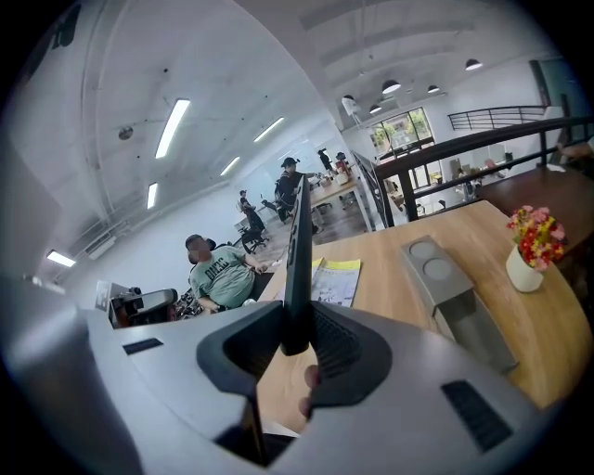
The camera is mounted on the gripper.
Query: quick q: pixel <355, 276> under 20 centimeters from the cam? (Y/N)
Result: N.
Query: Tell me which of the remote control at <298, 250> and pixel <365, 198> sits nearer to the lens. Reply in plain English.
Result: It's the remote control at <298, 250>.
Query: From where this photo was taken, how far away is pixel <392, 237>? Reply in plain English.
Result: Estimated at 56 centimeters.
